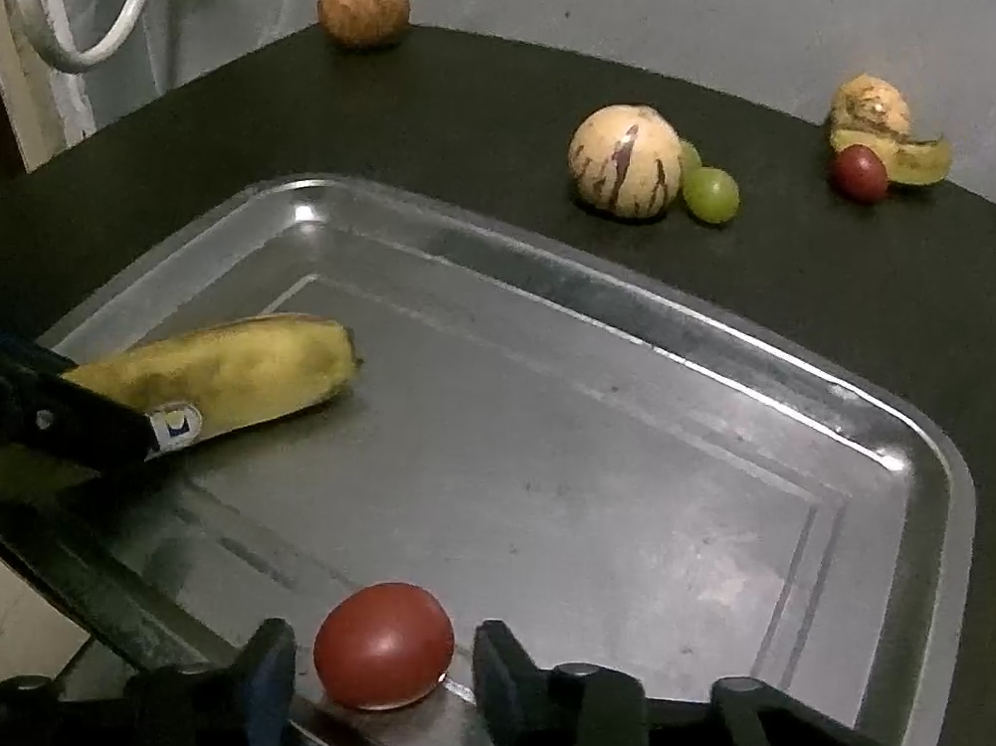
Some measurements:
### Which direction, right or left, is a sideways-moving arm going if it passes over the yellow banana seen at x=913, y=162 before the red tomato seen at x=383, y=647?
left

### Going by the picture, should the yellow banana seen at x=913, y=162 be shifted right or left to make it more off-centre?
right

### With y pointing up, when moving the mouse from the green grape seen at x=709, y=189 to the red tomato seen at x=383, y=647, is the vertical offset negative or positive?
negative

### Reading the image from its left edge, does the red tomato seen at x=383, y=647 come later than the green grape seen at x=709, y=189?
no

